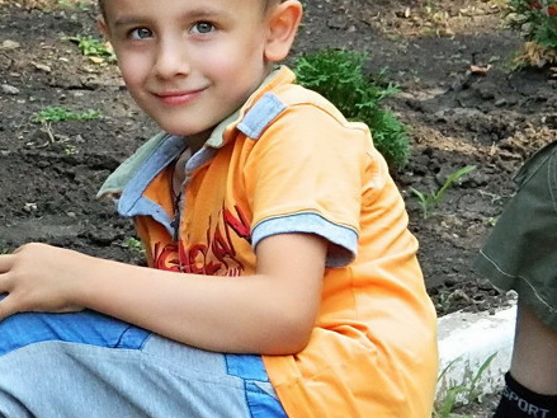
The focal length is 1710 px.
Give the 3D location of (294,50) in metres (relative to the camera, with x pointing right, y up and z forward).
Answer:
(0.05, 0.50, 5.43)

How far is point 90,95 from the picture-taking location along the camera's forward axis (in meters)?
4.91

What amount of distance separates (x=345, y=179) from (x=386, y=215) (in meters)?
0.19

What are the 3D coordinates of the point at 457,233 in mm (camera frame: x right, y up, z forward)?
(455, -61, 4364)

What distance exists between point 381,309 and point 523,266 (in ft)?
2.72

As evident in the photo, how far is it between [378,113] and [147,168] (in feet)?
5.94

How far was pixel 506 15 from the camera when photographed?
18.6ft

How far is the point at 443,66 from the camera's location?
5.43m

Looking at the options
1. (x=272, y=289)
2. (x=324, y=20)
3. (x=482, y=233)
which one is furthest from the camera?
(x=324, y=20)

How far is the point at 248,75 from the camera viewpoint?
2595 millimetres

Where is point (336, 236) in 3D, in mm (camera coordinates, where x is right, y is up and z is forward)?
(81, -39, 2391)

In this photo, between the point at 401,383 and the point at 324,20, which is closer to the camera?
the point at 401,383

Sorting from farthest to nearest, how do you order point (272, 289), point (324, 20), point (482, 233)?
1. point (324, 20)
2. point (482, 233)
3. point (272, 289)

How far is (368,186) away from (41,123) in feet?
7.30

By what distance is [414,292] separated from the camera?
2.62m

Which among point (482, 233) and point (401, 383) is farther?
point (482, 233)

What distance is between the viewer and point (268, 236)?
7.83 ft

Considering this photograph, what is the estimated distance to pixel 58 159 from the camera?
4480mm

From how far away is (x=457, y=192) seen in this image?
15.1 ft

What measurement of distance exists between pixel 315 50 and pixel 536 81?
27.6 inches

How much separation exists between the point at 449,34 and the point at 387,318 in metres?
3.23

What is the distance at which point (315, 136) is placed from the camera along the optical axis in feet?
8.17

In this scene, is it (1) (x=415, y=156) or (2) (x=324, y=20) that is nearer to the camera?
(1) (x=415, y=156)
